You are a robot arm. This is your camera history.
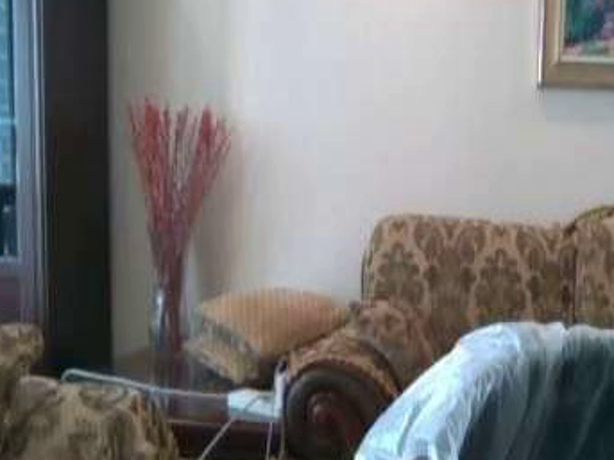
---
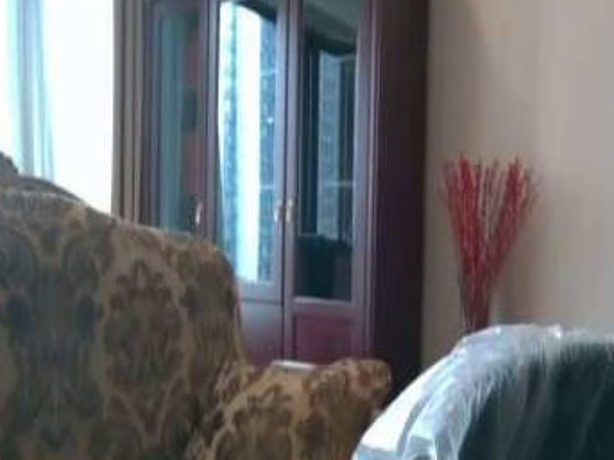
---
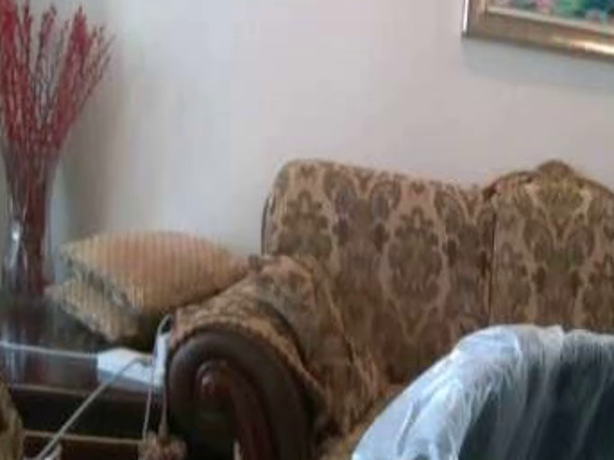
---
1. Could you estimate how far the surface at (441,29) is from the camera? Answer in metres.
2.14 m
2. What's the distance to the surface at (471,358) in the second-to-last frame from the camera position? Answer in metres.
0.23 m
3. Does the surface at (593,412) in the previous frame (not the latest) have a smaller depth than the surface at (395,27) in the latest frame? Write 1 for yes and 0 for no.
1
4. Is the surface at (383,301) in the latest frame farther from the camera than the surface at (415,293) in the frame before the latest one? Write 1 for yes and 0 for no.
0
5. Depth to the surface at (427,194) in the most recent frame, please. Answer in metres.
1.90 m
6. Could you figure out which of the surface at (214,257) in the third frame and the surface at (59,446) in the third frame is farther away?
the surface at (214,257) in the third frame
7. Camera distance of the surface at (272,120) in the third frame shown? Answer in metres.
2.21 m
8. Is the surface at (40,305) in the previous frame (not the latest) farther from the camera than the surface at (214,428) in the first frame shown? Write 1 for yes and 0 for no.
0
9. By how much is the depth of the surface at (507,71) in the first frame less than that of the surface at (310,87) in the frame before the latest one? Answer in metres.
0.38 m
